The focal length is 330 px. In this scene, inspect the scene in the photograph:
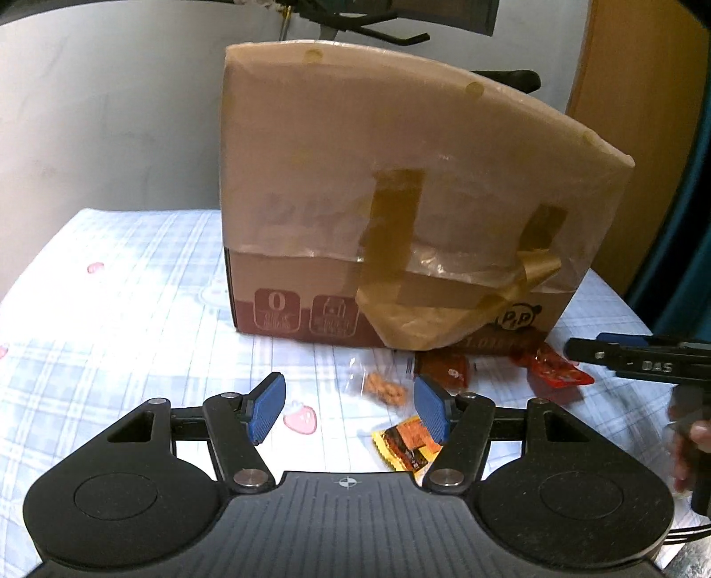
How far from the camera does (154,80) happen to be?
0.78 metres

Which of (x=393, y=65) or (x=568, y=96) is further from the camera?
(x=568, y=96)

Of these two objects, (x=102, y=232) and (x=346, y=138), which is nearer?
(x=346, y=138)

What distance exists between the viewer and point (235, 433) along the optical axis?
7.6 cm

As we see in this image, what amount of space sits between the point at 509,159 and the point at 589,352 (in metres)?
0.17

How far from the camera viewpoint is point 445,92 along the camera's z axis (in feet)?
0.48

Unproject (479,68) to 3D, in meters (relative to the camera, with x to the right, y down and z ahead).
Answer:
(0.486, -0.864, 0.945)

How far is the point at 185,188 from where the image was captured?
115.1 centimetres

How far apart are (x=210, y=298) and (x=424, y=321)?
0.699ft

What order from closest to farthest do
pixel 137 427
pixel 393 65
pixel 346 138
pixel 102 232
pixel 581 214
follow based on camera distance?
pixel 137 427 → pixel 393 65 → pixel 346 138 → pixel 581 214 → pixel 102 232

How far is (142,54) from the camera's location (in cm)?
67.8

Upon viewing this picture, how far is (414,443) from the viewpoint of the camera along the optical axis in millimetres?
211

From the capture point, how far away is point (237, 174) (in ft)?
0.59

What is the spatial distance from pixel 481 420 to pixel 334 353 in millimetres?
205

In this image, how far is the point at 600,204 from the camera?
0.610 feet

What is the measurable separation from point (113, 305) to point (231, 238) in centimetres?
18.5

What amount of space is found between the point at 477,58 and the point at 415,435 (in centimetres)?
129.6

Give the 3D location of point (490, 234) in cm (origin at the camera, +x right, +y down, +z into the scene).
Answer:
(9.5, -4.4, 20.6)

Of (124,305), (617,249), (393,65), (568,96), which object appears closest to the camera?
(393,65)

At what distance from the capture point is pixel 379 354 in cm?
28.7

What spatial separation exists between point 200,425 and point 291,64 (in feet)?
0.56

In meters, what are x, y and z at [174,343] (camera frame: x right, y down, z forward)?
(-0.153, 0.038, 0.261)

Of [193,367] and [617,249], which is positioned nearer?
[193,367]
